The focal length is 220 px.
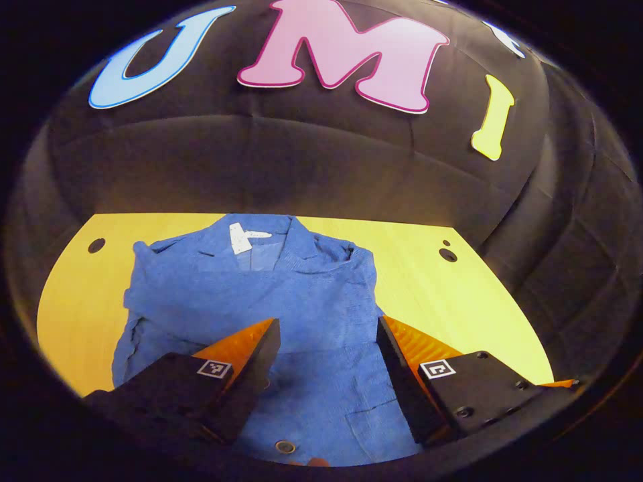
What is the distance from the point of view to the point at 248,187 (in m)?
0.404

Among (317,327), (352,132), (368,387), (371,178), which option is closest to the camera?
(368,387)

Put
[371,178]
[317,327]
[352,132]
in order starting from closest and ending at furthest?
1. [317,327]
2. [352,132]
3. [371,178]

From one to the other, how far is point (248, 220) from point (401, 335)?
0.407 metres

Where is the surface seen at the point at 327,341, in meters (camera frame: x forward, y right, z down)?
(0.238, 0.008, 0.142)

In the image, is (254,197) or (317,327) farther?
(254,197)

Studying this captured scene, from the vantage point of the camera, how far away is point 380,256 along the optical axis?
16.52 inches

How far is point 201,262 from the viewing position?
330 mm

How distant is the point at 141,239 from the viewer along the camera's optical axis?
1.161 feet

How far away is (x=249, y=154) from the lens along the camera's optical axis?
1.144 ft

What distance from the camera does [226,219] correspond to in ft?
1.403

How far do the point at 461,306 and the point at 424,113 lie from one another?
0.424 meters

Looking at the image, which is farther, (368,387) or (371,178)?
(371,178)

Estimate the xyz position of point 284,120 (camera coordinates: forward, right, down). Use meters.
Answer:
(0.311, -0.064, -0.237)

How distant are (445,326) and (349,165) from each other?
0.375m

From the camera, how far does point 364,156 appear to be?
38.1 centimetres

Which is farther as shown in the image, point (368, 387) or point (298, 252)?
point (298, 252)

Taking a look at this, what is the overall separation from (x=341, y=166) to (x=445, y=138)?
0.805 ft

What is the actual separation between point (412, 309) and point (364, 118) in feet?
1.257

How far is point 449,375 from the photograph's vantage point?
0.193 feet

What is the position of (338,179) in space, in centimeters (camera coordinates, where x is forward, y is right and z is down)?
(41.5, 3.4, -14.2)

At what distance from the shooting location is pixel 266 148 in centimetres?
34.9

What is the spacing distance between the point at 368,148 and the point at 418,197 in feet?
0.658
